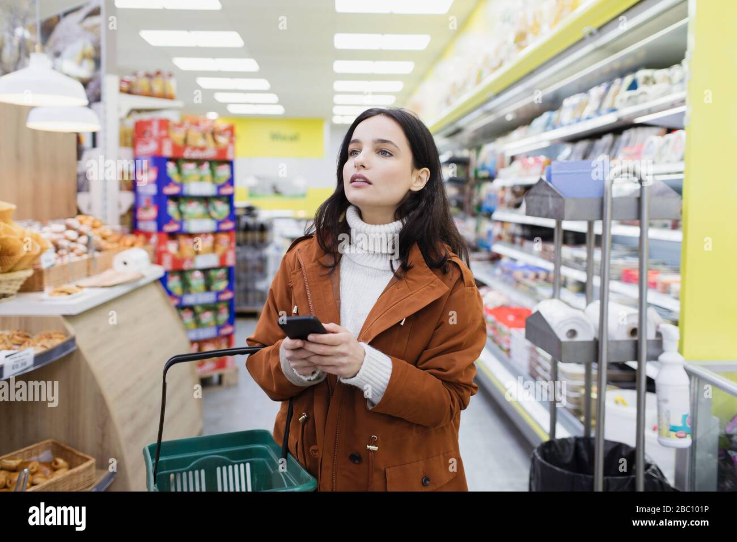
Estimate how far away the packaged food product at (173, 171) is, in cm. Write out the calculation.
Edges: (171, 160), (175, 182)
True span ≈ 18.1 cm
Span in pixels = sqrt((175 - 171)^2 + (182 - 160)^2) = 22 px
Focal length ≈ 590 px
Distance = focal length * true span / span in pixels = 590 * 18.1 / 22 = 485.4 cm
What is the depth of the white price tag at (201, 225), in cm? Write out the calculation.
Edges: (182, 226), (216, 225)
True span ≈ 27.9 cm
Span in pixels = sqrt((216 - 182)^2 + (226 - 225)^2) = 34 px
Distance = focal length * true span / span in pixels = 590 * 27.9 / 34 = 484.1 cm
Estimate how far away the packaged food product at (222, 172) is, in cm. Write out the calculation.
Edges: (222, 162), (222, 184)
True span ≈ 18.2 cm
Span in pixels = 184 - 162 = 22 px
Distance = focal length * true span / span in pixels = 590 * 18.2 / 22 = 488.1 cm
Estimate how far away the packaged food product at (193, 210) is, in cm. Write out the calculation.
Edges: (179, 208), (207, 209)
True span ≈ 23.1 cm
Span in pixels = sqrt((207 - 179)^2 + (209 - 208)^2) = 28 px
Distance = focal length * true span / span in pixels = 590 * 23.1 / 28 = 486.8 cm
